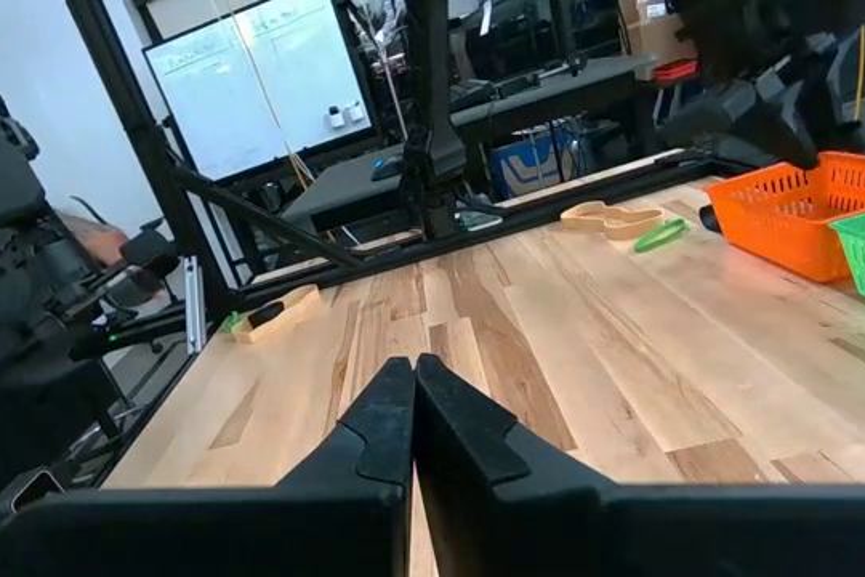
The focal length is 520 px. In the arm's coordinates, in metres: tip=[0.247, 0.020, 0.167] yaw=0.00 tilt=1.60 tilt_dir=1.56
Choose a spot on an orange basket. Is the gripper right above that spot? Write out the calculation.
Orange basket: at (796, 238)
Spot straight below the gripper: below the picture
Gap right in the picture ≈ 0.292 m
Gap up in the picture ≈ 0.293 m
Picture right, in the arm's axes = (cos(yaw), sin(yaw)) = (cos(0.00), sin(0.00)) = (1.000, 0.000)
Picture up, in the arm's axes = (-sin(yaw), cos(yaw)) = (0.000, 1.000)
Move = gap right · picture right + gap up · picture up = 0.292 · (1.000, 0.000) + 0.293 · (0.000, 1.000) = (0.292, 0.293) m
Goal = tip + move = (0.247, 0.020) + (0.292, 0.293) = (0.539, 0.313) m
Length of the move = √(0.292² + 0.293²) = 0.414 m
Lined up (within 0.02 m)? 0.414 ≥ 0.02, so no
